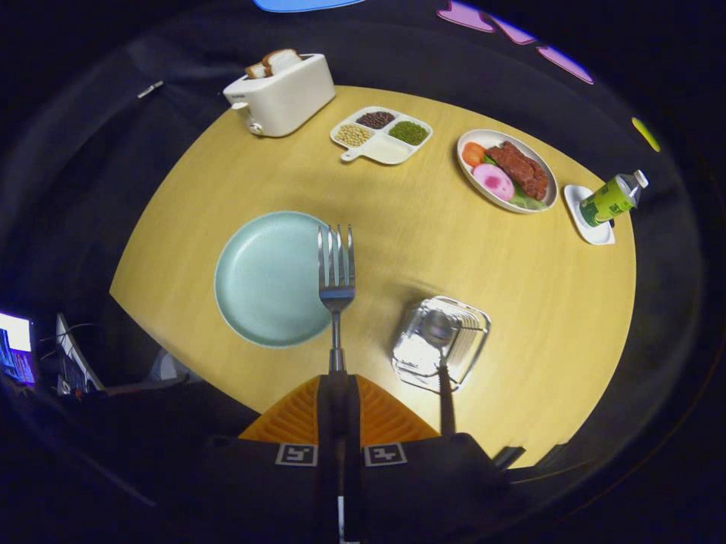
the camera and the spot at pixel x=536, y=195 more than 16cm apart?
yes

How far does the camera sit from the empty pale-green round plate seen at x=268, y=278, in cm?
roughly 33.9cm

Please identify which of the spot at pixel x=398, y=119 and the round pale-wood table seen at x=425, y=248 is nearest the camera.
the round pale-wood table seen at x=425, y=248

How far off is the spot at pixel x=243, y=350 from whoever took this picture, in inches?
roughly 12.6in

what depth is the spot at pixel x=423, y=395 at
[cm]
roughly 28.3cm

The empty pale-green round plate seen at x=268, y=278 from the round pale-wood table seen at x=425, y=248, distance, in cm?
roughly 22.6cm

